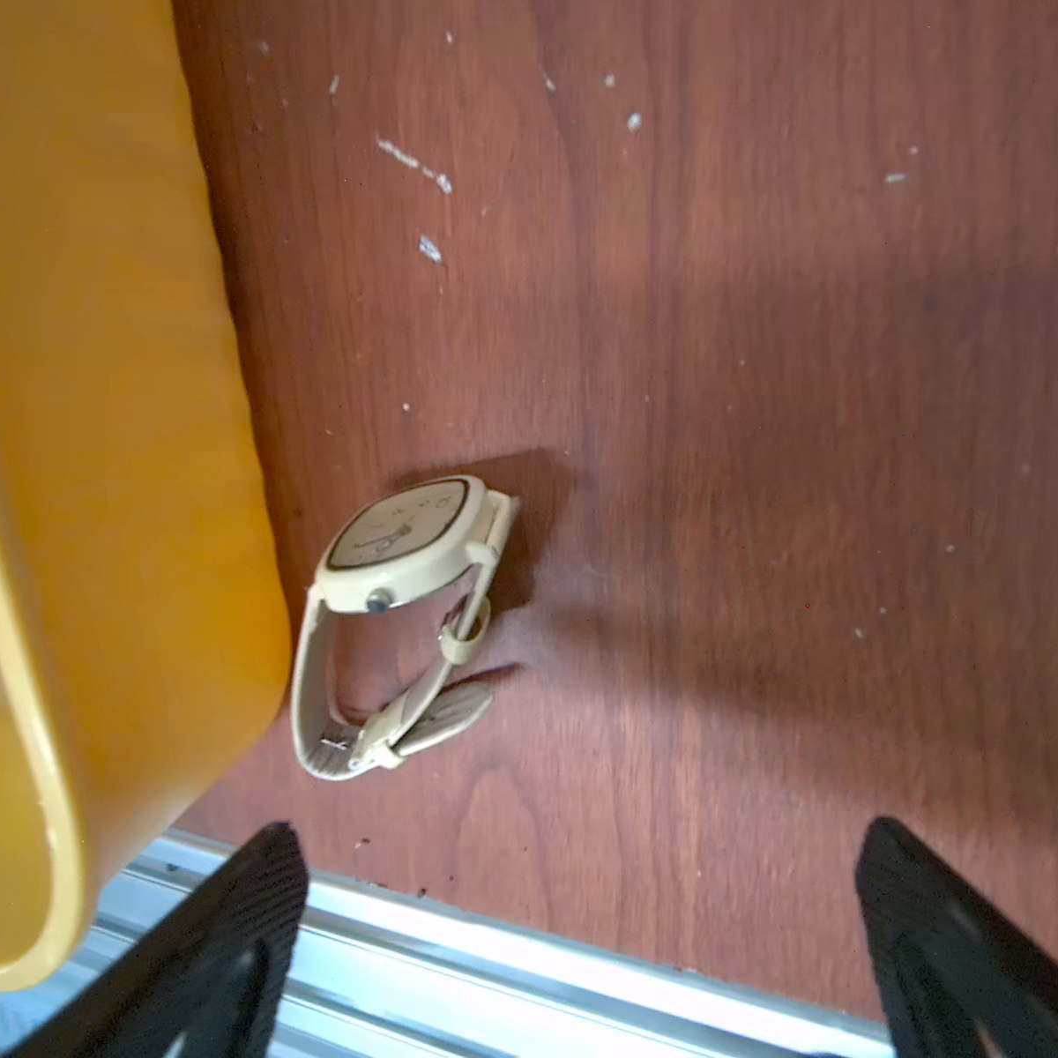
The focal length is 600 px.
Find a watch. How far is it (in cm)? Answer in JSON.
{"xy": [433, 531], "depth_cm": 11.1}
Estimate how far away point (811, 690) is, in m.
0.120
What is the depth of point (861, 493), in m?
0.110
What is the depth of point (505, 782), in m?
0.147
